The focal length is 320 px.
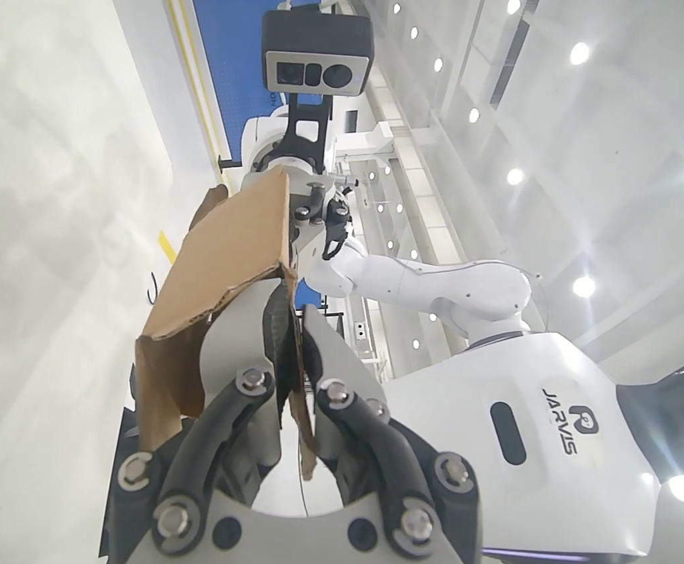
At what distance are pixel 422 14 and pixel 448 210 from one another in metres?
3.362

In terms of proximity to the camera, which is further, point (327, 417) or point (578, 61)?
point (578, 61)

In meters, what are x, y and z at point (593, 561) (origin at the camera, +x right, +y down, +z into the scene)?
(0.277, 0.300, 0.326)

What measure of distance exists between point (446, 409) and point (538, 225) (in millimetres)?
4681

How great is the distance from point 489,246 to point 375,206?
2.318 metres

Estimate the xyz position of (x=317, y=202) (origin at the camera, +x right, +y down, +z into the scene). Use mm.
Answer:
(-17, -54, 222)

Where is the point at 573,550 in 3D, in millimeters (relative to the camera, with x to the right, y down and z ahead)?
(247, 282, 322)

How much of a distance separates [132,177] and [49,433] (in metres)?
0.325

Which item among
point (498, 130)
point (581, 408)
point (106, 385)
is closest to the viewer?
point (106, 385)

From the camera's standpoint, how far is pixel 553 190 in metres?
4.090

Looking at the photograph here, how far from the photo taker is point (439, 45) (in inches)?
214.36

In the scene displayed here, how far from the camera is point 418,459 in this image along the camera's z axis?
0.075 metres

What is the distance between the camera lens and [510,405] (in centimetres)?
39.0

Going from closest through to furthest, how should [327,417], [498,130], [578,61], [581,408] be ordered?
[327,417], [581,408], [578,61], [498,130]

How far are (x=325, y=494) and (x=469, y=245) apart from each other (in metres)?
5.287

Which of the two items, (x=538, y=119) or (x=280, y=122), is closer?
(x=280, y=122)

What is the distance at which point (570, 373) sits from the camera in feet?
1.335

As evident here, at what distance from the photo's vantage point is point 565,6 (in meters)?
3.609

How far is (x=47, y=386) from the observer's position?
21.5cm

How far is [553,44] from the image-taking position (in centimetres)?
384.0

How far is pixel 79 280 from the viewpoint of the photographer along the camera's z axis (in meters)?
0.270

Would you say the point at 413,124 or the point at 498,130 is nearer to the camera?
the point at 498,130

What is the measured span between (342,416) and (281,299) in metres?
0.052
